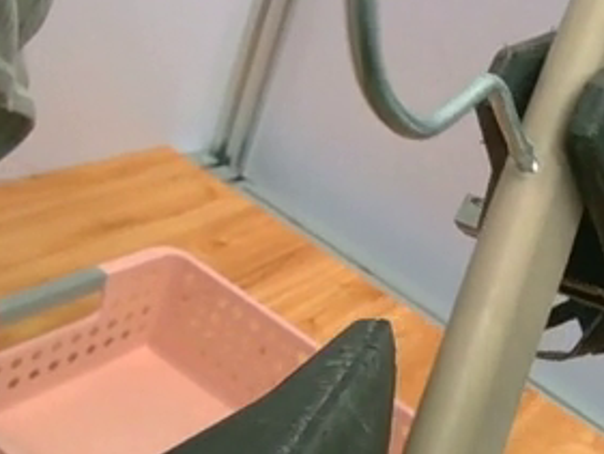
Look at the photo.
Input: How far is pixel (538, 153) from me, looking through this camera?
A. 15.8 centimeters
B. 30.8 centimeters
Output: A.
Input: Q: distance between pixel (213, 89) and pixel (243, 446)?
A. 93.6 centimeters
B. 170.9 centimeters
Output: A.
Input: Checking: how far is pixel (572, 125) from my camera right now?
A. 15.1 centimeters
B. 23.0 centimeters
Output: A.
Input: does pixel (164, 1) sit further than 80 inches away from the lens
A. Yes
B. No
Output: B.
